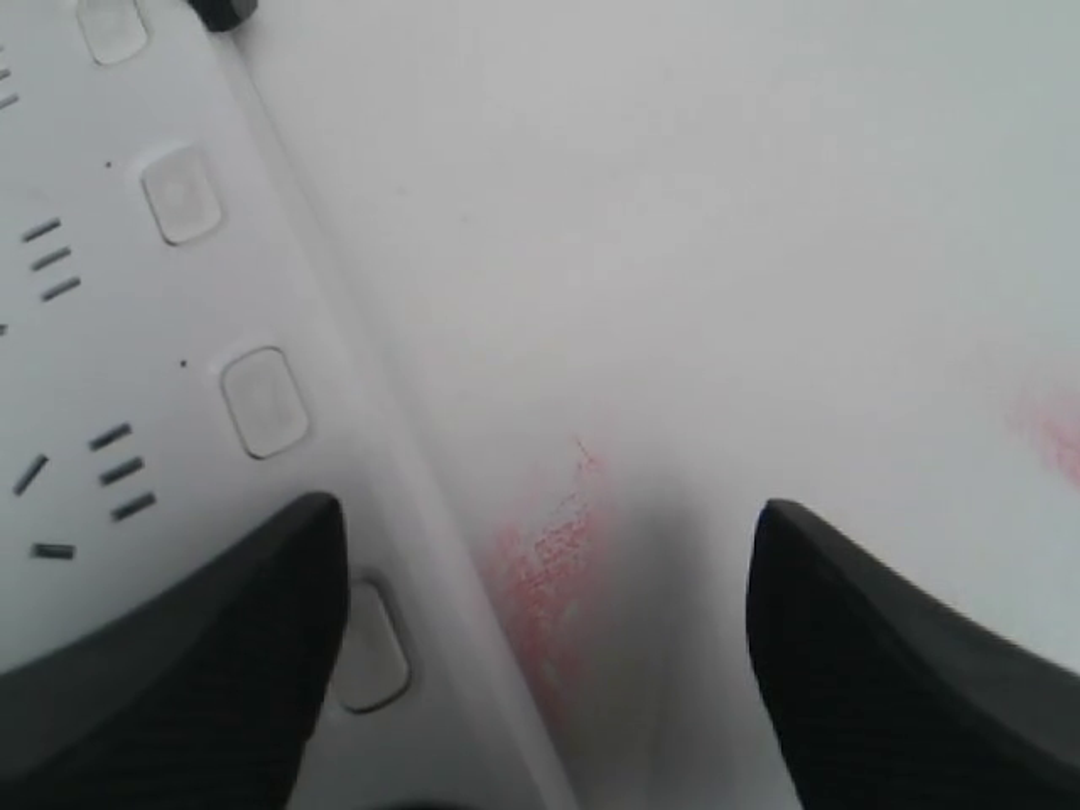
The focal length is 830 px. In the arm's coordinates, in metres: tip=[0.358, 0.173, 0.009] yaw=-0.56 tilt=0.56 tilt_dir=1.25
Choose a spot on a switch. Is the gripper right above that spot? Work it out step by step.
Switch: at (368, 643)
Spot straight below the gripper: (567, 591)
Offset right in the image ≈ -0.027 m
Offset up in the image ≈ -0.005 m
Image right, in the arm's axes = (cos(yaw), sin(yaw)) = (cos(-0.56), sin(-0.56)) = (0.847, -0.531)
Image up, in the arm's axes = (-sin(yaw), cos(yaw)) = (0.531, 0.847)
Move = offset right × image right + offset up × image up = -0.027 × (0.847, -0.531) + (-0.005) × (0.531, 0.847) = (-0.026, 0.010) m
Goal = tip + move = (0.358, 0.173) + (-0.026, 0.010) = (0.332, 0.183) m
Distance to move = √((-0.026)² + 0.010²) = 0.028 m
Lined up (within 0.02 m)? 0.028 ≥ 0.02, so no
